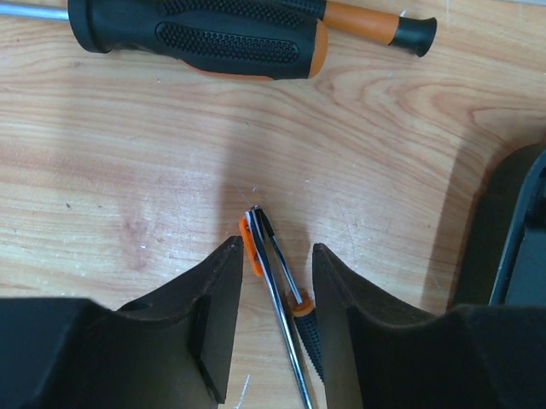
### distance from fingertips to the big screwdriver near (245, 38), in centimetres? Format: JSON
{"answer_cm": 8.6}

